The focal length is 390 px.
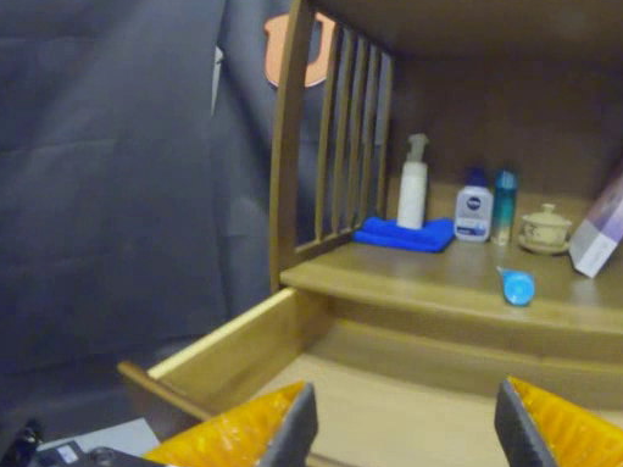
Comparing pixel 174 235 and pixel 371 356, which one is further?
pixel 174 235

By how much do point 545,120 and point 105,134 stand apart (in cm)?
108.6

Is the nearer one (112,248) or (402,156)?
(402,156)

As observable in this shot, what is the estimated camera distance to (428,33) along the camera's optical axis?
49.7 cm

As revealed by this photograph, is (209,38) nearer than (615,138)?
No

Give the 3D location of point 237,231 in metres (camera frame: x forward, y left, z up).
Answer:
(1.298, 0.251, 0.009)

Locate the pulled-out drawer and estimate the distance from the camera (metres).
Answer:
(424,422), 0.342 metres

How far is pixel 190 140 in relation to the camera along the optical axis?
116.3cm

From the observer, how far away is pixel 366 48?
551mm

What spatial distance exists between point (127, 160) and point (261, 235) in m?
0.526

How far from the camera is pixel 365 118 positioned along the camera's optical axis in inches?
25.46

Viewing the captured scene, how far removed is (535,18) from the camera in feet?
1.185

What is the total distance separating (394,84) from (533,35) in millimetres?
303

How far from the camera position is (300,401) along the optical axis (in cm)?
13.1

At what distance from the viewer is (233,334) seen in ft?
1.202

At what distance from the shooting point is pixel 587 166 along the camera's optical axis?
536 mm

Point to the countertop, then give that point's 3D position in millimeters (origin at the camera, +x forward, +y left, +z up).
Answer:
(601, 306), at (328, -303, -94)

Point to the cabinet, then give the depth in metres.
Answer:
[534, 154], 0.583 metres

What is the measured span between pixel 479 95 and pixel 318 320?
1.675ft

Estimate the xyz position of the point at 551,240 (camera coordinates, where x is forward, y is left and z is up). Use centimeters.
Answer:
(52.6, -36.8, -1.4)
